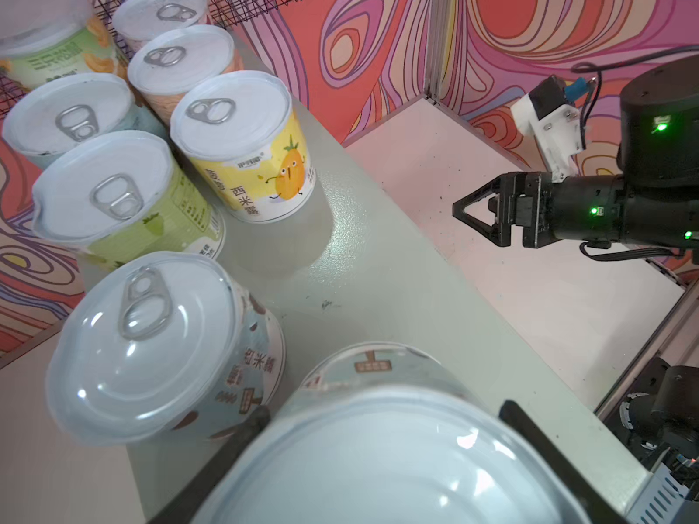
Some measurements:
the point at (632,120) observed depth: 7 inches
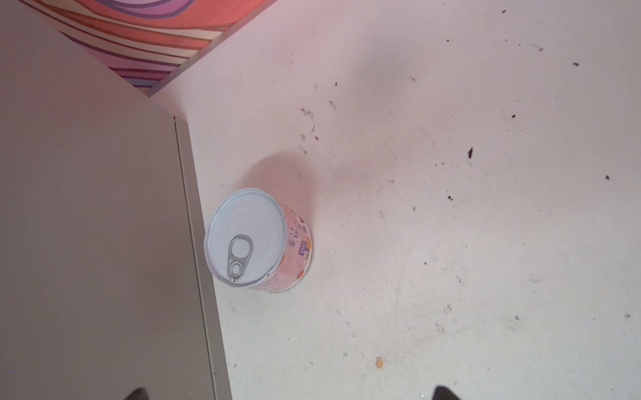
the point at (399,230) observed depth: 11 inches
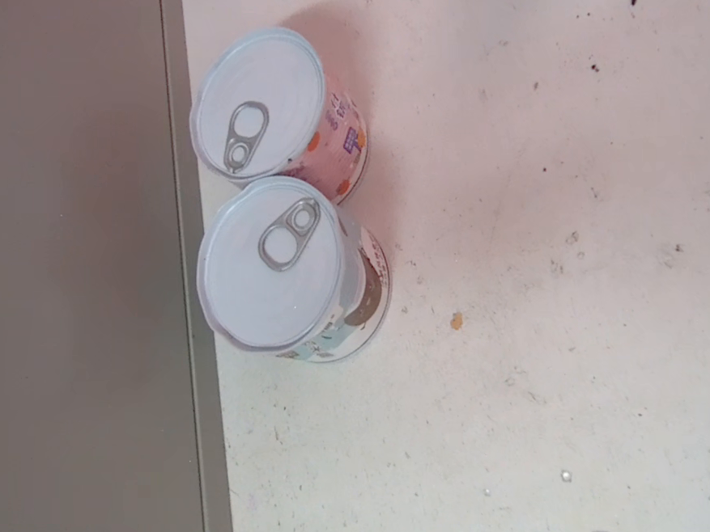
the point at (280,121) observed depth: 10 inches
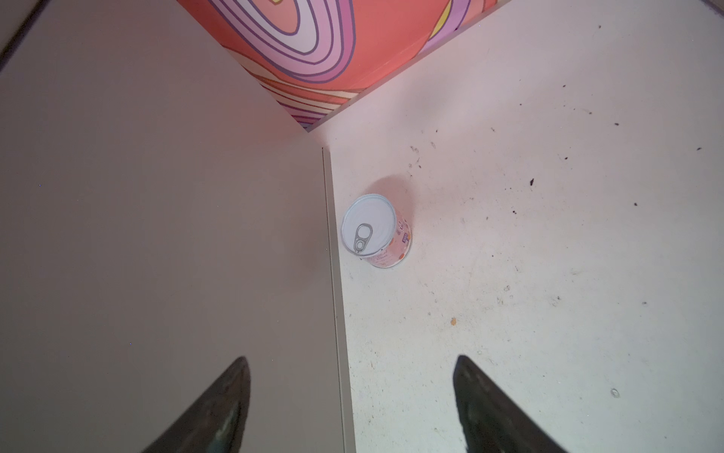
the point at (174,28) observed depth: 10 inches
